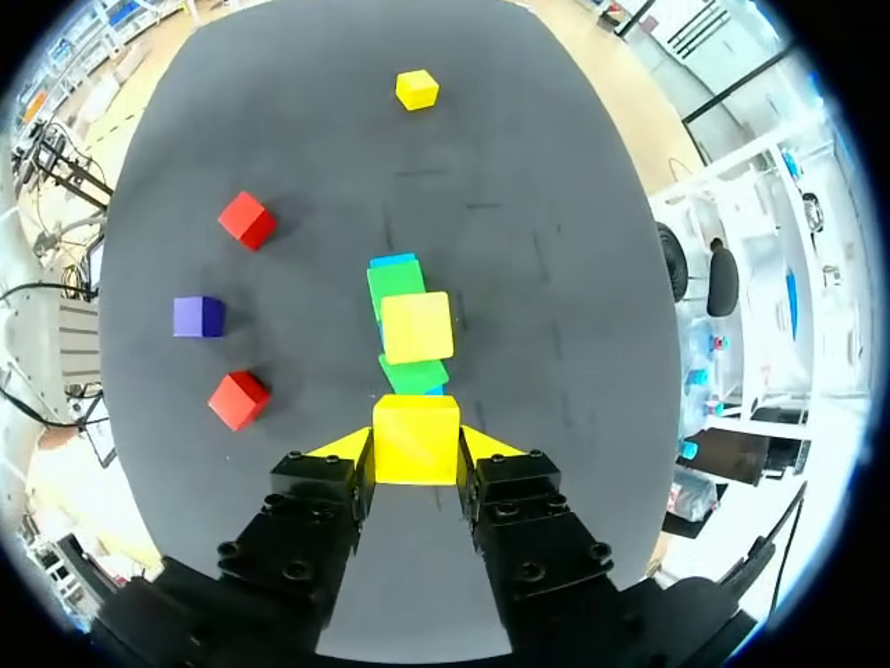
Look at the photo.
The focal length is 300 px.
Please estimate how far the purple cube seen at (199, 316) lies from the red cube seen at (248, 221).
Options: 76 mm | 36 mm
76 mm
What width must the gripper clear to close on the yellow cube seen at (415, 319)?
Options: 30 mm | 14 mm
30 mm
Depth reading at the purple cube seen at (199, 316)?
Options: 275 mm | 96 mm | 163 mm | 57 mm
163 mm
